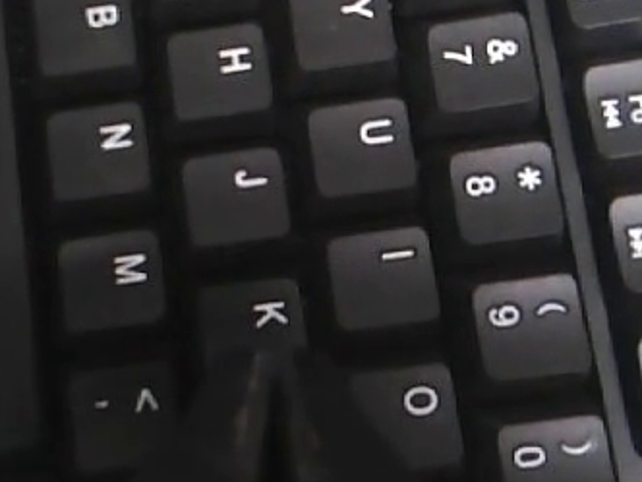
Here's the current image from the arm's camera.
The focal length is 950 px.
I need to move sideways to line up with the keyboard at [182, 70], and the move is 0.5 in left.
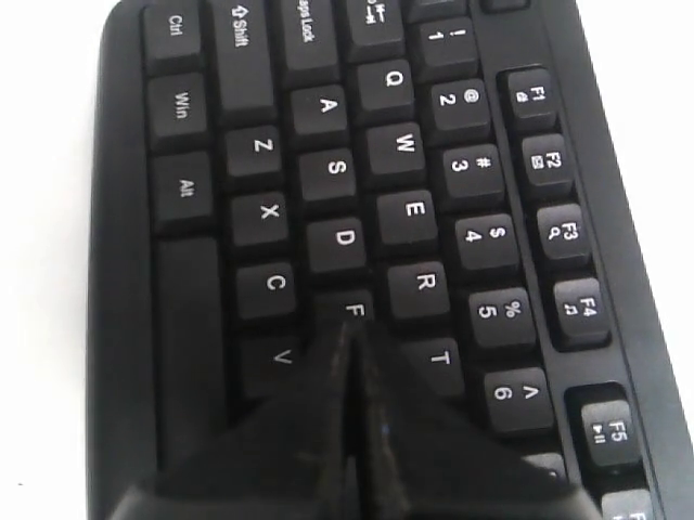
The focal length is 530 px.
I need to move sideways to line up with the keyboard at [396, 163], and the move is 0.5 in right.
